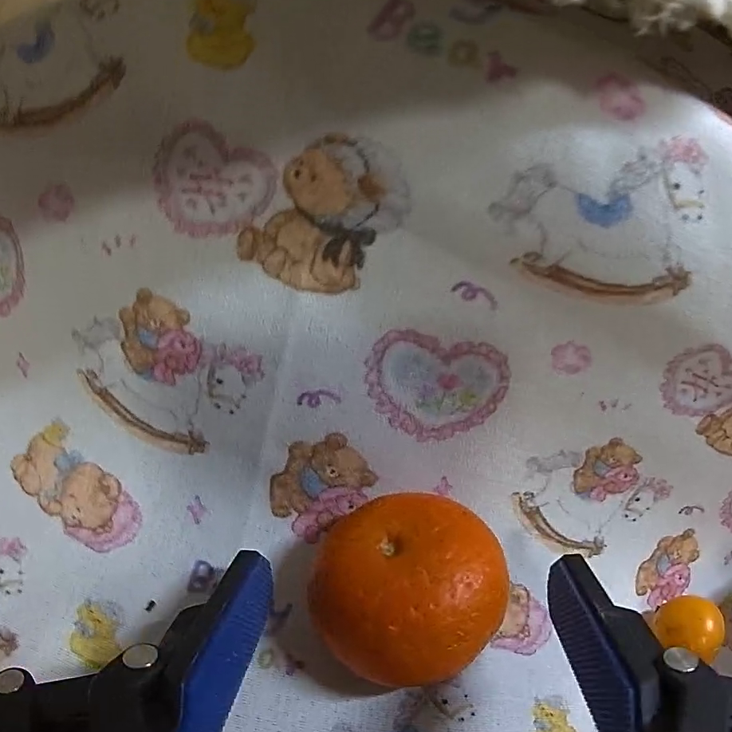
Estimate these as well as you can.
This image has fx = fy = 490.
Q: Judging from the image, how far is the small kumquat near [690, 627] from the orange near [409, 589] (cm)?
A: Best guess: 10.8cm.
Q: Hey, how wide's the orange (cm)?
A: Best guess: 4.7cm.
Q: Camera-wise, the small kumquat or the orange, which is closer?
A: The orange sits closer.
